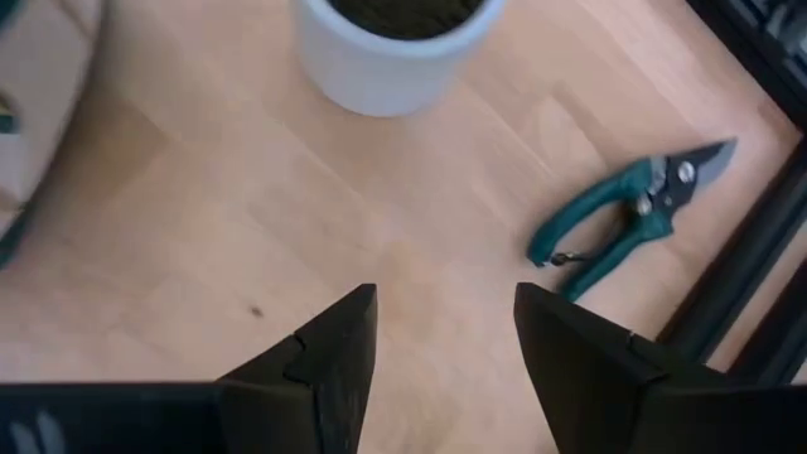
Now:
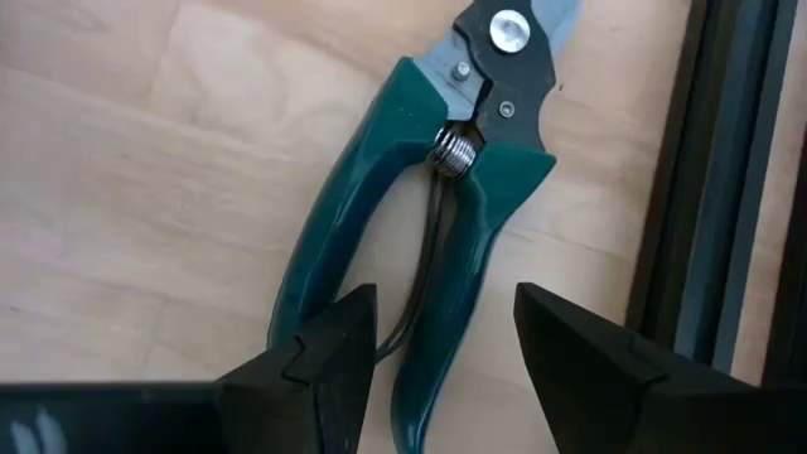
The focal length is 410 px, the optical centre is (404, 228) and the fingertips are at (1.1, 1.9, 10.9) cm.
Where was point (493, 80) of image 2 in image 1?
[666, 188]
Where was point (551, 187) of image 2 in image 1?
[659, 247]
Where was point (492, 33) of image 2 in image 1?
[675, 168]
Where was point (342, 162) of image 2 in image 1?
[582, 192]
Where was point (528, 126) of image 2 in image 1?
[669, 214]
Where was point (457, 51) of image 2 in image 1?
[663, 166]
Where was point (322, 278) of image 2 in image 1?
[553, 237]
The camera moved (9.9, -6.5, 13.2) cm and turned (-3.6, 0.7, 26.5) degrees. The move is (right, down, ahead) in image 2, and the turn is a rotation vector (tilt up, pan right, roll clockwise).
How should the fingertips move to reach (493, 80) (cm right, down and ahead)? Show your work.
Same point in image 1: (666, 188)
Lens distortion: small
With the camera's turn undone = (666, 188) rotated by (3.6, -0.7, -26.5) degrees = (612, 50)
Disparity in x = 612 - 493 = 119 px
Pixels from centre = 612 - 404 = 208 px
Depth = (focal length · move right - pixels from centre · move ahead) / disparity = (410 · 9.9 - 208 · 13.2) / 119 = (4059 - 2745.6) / 119 = 1313.4 / 119 = 11.0 cm
Right of the camera = (x - centre x) · depth / focal length = (493 - 404) · 11.0 / 410 = 2.4 cm
Down from the camera = (y - centre y) · depth / focal length = (80 - 228) · 11.0 / 410 = -4.0 cm
Offset = (right, down, depth) - fingertips = (2.4, -4.0, 11.0) - (1.1, 1.9, 10.9) = (1.3, -5.9, 0.1) cm
Is that point where the fingertips would close? no
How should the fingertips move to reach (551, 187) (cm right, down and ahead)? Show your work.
Same point in image 1: (659, 247)
Lens distortion: small
With the camera's turn undone = (659, 247) rotated by (3.6, -0.7, -26.5) degrees = (630, 107)
Disparity in y = 107 - 187 = -80 px
Pixels from centre = 107 - 228 = -121 px
Depth = (focal length · move down - pixels from centre · move ahead) / disparity = (410 · (-6.5) - (-121) · 13.2) / (-80) = (-2665 - (-1597.2)) / (-80) = -1067.8 / (-80) = 13.3 cm
Right of the camera = (x - centre x) · depth / focal length = (551 - 404) · 13.3 / 410 = 4.8 cm
Down from the camera = (y - centre y) · depth / focal length = (187 - 228) · 13.3 / 410 = -1.3 cm
Offset = (right, down, depth) - fingertips = (4.8, -1.3, 13.3) - (1.1, 1.9, 10.9) = (3.7, -3.2, 2.4) cm
Is that point where the fingertips would close? no
